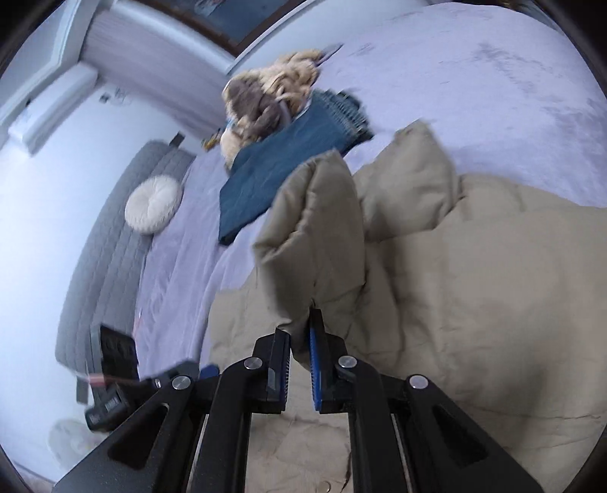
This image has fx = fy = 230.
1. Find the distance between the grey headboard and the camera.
1044 mm or so.
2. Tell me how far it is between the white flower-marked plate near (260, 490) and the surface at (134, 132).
This photo doesn't show any white flower-marked plate.
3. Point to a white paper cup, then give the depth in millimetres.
This image doesn't seem to have a white paper cup in it.
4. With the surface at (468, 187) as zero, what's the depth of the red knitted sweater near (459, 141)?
I can't spot any red knitted sweater.
